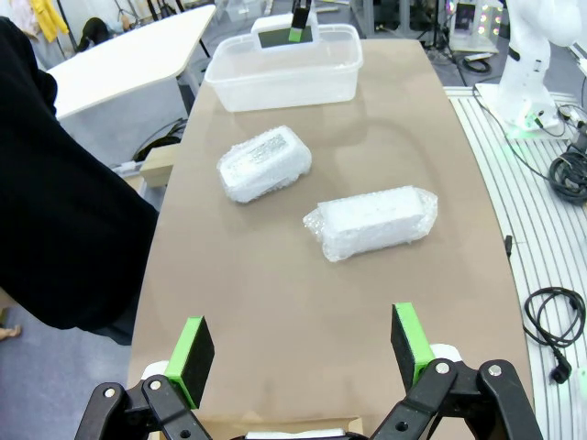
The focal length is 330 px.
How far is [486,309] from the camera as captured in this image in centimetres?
41.5

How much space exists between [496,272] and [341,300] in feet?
0.796

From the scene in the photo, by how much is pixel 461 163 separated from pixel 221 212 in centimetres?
44.4

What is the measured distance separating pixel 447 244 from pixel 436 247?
0.019 metres

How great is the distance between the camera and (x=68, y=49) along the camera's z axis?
3.269 m

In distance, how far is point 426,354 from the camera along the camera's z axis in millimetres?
102

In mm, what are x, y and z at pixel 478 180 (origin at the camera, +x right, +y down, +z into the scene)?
(324, -81, 530)

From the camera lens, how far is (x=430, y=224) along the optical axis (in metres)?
0.428

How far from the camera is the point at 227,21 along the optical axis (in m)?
3.071

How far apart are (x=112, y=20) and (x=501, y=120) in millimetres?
4517

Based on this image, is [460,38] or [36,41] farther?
[36,41]

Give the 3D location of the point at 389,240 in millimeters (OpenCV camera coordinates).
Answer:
(132, 22, 461)

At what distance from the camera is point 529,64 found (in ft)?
1.936

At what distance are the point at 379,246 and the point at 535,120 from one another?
64.1 centimetres

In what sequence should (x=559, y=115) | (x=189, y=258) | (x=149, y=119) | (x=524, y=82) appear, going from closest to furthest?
(x=189, y=258), (x=524, y=82), (x=559, y=115), (x=149, y=119)

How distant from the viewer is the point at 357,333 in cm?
43.3

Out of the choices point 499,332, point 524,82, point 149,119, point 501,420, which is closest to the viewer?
point 501,420

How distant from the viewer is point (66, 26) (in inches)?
109.86

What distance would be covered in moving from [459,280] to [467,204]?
0.456 feet

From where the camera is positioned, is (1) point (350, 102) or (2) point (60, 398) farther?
(2) point (60, 398)

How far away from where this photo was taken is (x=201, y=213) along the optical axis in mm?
579

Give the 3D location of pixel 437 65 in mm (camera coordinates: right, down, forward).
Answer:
(1054, -1191, 2134)
